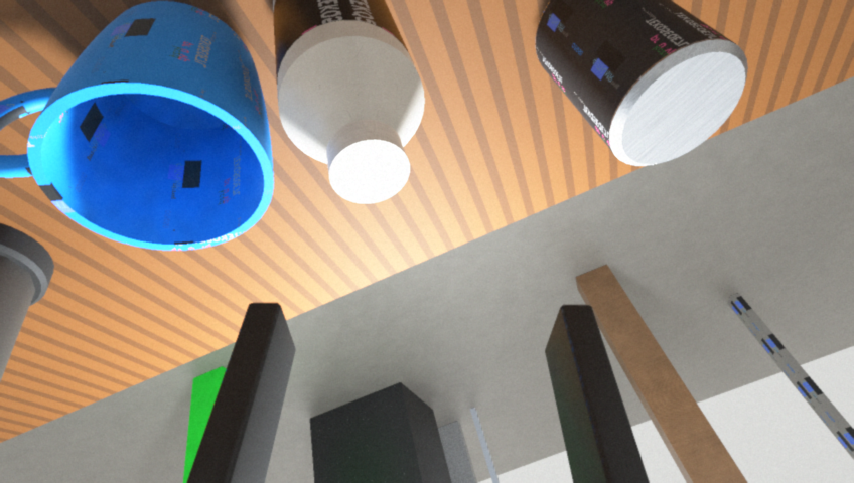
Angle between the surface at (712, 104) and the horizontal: 0°
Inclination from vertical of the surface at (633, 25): 0°
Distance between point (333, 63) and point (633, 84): 5.7 in
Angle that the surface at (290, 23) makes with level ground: 90°
